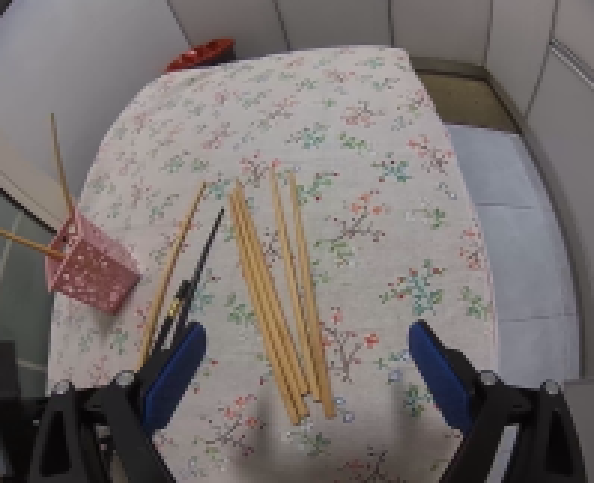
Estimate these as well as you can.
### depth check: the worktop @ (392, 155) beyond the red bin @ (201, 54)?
no

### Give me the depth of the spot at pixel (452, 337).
6.3 inches

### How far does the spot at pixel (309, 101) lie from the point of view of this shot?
13.0 inches

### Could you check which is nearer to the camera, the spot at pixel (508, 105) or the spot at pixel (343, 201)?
the spot at pixel (343, 201)

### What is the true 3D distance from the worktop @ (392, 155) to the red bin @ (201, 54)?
36.3 inches

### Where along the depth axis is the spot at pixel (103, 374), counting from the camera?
8.6 inches

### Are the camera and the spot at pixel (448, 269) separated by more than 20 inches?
no

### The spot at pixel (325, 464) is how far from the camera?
5.5 inches

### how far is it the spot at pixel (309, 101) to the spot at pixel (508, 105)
33.4 inches

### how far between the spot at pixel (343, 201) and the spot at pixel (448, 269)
4.5 inches

